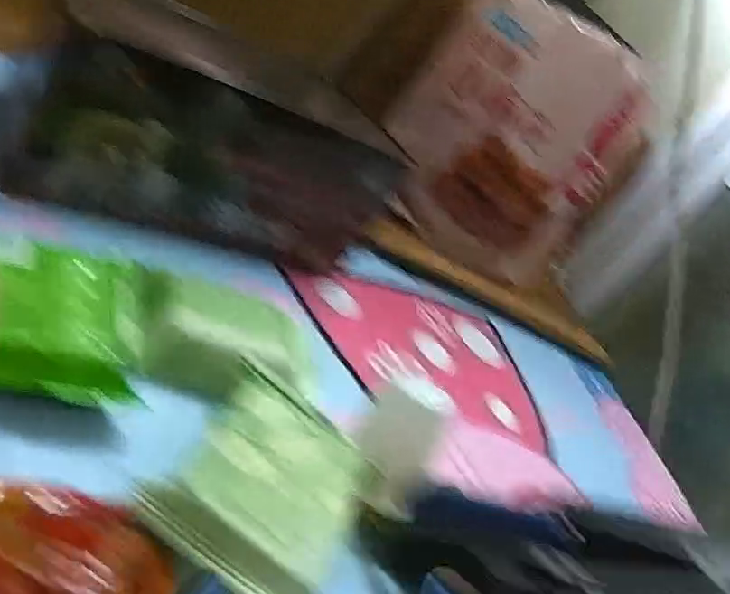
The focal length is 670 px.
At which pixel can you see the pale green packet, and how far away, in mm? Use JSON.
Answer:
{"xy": [265, 504], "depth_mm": 190}

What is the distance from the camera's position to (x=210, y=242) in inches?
12.86

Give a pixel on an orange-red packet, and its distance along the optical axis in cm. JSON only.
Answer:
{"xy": [3, 559], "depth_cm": 13.5}

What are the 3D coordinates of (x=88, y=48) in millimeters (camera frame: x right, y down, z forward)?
(-105, -102, 236)

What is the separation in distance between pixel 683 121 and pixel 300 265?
0.554m

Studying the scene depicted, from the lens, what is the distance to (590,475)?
0.413 m

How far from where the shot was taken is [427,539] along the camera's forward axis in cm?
21.8

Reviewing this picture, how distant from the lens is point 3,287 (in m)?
0.190

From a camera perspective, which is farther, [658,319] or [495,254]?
[658,319]

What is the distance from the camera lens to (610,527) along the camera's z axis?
213 millimetres

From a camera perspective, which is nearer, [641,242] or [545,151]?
[545,151]

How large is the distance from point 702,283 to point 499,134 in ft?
1.033

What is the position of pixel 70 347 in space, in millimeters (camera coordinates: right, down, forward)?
(-88, 13, 188)

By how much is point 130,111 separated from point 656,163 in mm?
631

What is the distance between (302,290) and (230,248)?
4.4cm

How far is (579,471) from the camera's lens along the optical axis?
0.405 m

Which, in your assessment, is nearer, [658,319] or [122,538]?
[122,538]

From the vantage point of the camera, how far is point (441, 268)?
0.489 meters

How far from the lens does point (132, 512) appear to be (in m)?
0.172
